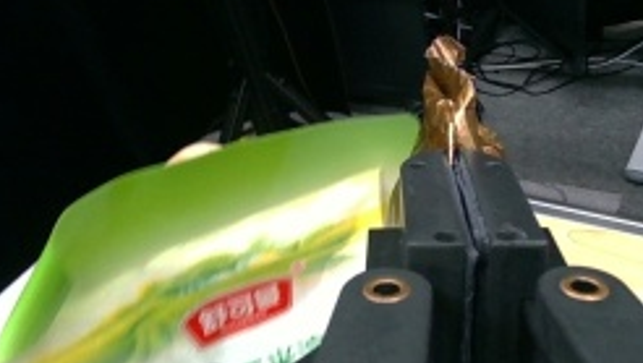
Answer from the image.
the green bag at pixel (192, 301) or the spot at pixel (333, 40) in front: The green bag at pixel (192, 301).
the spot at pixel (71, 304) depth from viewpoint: 0.17 m.
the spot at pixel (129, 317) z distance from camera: 0.19 m.
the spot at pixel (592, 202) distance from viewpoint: 1.28 m.
